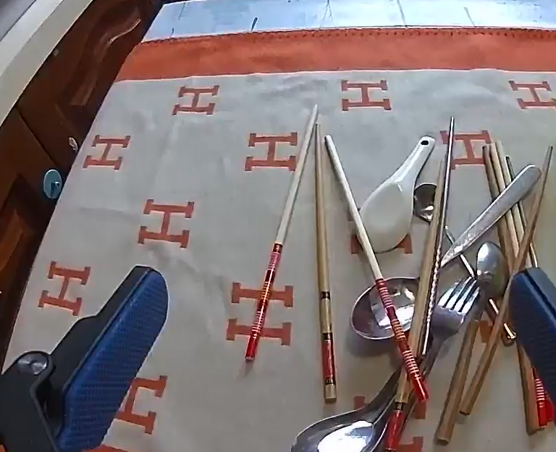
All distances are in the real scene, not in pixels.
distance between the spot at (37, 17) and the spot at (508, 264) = 55.1 centimeters
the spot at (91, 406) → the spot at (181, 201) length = 31.0 centimeters
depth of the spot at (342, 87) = 42.4 centimeters
